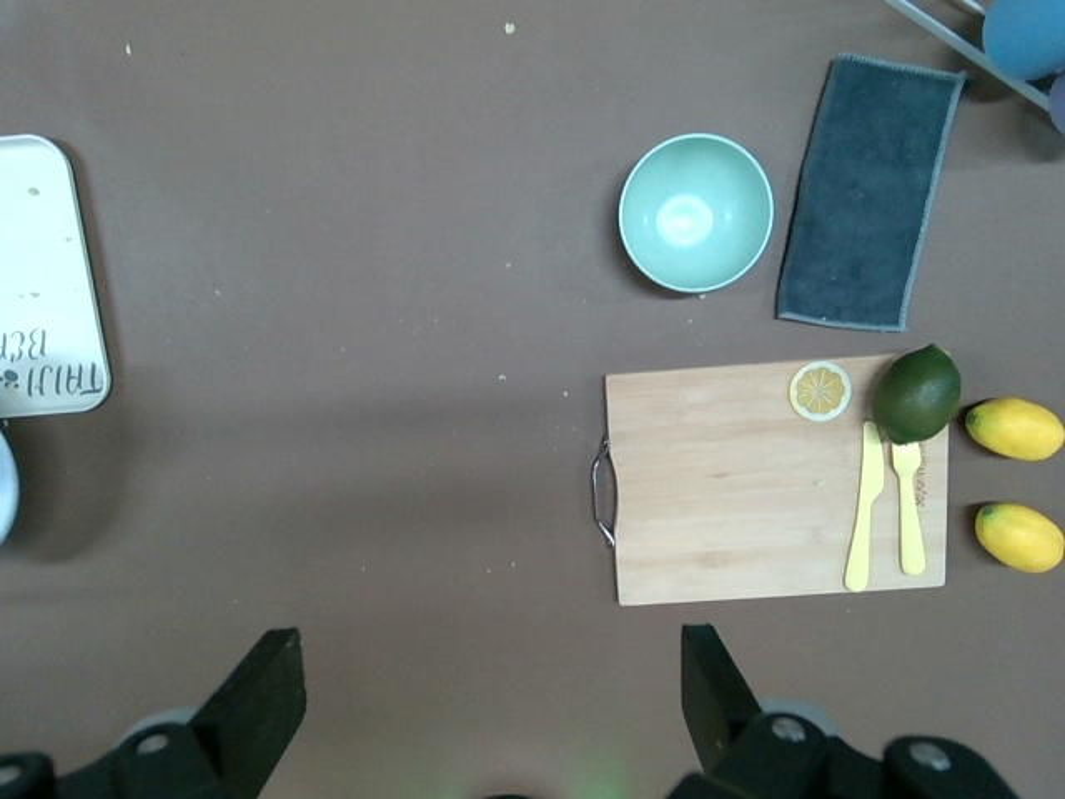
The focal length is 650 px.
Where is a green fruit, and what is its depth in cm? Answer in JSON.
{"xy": [919, 390], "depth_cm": 55.4}
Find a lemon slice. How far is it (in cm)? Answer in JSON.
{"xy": [819, 392], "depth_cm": 61.8}
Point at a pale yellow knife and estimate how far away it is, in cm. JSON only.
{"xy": [856, 578], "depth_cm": 63.8}
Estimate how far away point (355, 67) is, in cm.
59.2
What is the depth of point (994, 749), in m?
0.674
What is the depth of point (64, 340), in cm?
63.5
